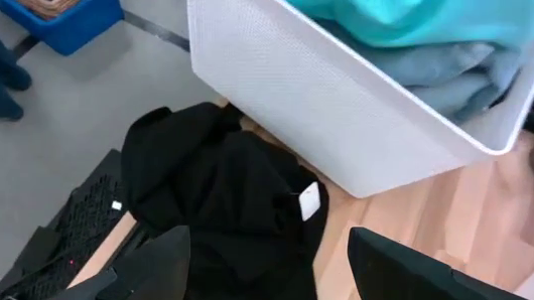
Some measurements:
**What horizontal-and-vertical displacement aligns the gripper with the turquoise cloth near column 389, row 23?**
You'd go 4.5 inches to the right and 3.5 inches up.

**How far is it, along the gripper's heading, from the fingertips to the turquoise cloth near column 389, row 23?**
8.1 inches forward.

